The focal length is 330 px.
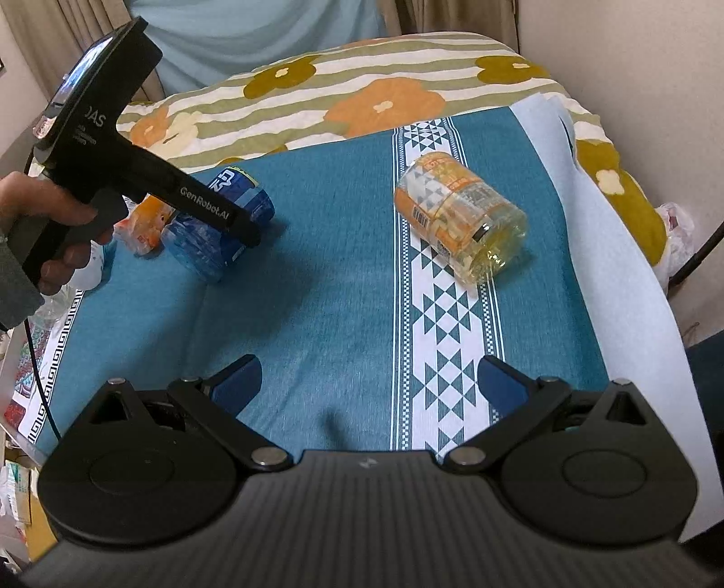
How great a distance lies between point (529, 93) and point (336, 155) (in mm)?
562

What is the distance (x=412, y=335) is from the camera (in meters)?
0.216

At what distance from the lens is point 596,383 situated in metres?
0.163

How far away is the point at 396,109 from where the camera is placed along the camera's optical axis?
71.1cm

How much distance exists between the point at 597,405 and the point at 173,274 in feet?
1.126

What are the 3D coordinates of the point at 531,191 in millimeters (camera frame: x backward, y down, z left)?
(-262, -75, -144)

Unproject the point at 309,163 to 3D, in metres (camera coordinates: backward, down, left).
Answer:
(-0.347, -0.123, 0.061)

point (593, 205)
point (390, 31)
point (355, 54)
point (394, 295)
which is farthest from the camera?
point (390, 31)

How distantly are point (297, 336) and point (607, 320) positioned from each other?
19.9 centimetres

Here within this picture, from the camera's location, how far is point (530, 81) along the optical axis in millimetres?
651

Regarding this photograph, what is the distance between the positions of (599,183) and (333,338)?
41.6 centimetres

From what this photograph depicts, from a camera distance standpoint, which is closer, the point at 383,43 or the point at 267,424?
the point at 267,424

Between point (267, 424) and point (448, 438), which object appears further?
point (267, 424)

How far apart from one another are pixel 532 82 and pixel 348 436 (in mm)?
834

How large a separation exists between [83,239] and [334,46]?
1.526 metres

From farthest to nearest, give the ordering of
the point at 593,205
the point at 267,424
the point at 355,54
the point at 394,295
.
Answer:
the point at 355,54, the point at 394,295, the point at 267,424, the point at 593,205

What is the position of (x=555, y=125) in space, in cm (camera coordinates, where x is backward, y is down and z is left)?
(-25.8, -14.4, -17.8)

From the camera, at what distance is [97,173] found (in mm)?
140

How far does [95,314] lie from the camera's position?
0.977 ft

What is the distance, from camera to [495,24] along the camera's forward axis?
101.0 centimetres

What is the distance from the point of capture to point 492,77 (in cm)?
71.6

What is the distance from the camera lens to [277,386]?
8.49 inches

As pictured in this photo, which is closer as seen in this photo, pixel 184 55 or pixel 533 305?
pixel 533 305
